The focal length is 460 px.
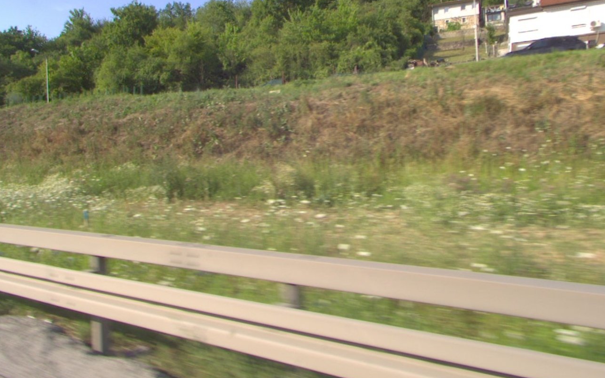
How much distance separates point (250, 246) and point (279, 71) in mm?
41393

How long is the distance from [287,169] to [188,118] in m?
10.4

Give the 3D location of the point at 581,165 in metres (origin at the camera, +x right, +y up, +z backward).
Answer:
(8.93, 0.74, -14.91)

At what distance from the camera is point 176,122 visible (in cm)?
2372

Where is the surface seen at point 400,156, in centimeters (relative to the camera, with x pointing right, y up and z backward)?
(369, 120, -1757)

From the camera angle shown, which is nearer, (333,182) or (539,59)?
(333,182)

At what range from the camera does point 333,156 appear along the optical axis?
18.3 metres

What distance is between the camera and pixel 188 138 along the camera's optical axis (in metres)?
21.6

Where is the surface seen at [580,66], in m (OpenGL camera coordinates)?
(12.32, 5.20, -20.39)

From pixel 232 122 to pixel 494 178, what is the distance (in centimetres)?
1260

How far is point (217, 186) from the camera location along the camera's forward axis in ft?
57.0

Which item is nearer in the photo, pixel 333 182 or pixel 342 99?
pixel 333 182

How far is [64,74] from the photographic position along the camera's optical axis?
51852mm

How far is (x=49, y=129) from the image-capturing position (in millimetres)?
28372

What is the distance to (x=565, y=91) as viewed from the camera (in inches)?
719

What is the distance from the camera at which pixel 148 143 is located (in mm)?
23556

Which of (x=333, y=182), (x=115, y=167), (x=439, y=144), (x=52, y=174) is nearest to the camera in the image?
(x=333, y=182)

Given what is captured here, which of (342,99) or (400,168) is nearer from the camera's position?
(400,168)

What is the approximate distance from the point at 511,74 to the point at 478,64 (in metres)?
2.63

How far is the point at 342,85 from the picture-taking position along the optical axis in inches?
936

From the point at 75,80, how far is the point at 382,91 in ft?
140

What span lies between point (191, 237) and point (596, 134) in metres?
15.4

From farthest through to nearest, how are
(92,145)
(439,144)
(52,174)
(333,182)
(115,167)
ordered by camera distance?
(92,145)
(115,167)
(52,174)
(439,144)
(333,182)
